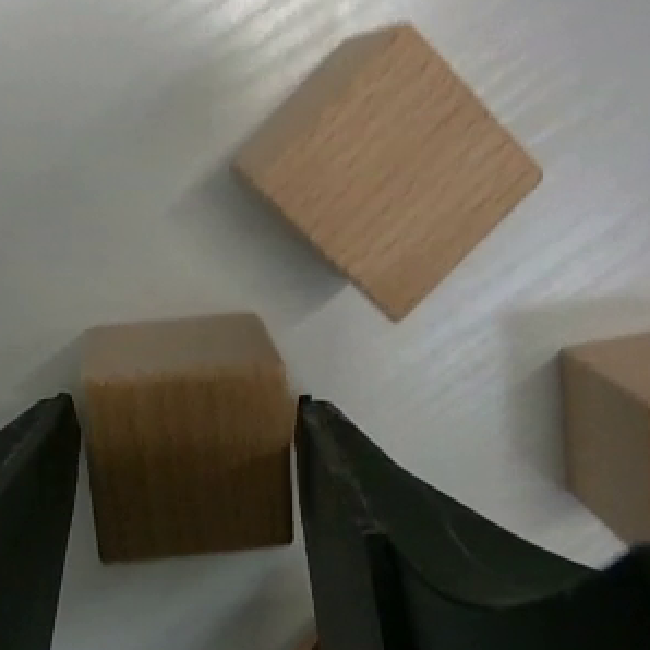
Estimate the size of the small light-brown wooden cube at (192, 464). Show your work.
Actual size ~ 3.7 cm
Edges: (179, 321), (201, 551)
Size in the image = sqrt((201 - 179)**2 + (551 - 321)**2) = 231 px
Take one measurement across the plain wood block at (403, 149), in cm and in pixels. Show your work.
Actual size ~ 2.9 cm
Edges: (310, 243), (465, 88)
Size in the image = sqrt((465 - 310)**2 + (243 - 88)**2) = 219 px
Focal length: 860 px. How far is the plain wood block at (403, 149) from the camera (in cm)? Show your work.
Distance from the camera = focal length * actual size / size in the image = 860 * 2.9 / 219 = 11.4 cm
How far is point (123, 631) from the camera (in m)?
0.162
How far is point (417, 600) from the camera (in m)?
0.064
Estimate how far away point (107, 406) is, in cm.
12.4
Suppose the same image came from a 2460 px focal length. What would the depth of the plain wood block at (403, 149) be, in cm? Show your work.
Distance from the camera = focal length * actual size / size in the image = 2460 * 2.9 / 219 = 32.6 cm
